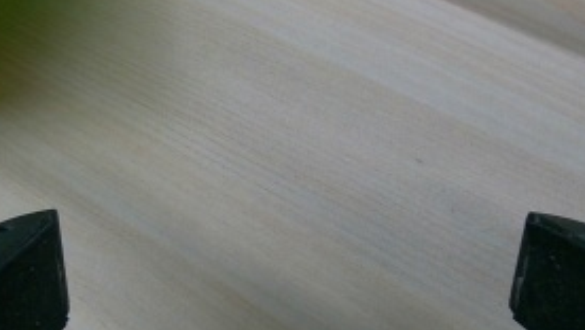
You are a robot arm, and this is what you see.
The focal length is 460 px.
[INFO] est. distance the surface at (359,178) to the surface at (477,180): 3.5 cm
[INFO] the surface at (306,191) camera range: 14.5 cm
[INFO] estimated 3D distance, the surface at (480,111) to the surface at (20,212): 15.4 cm
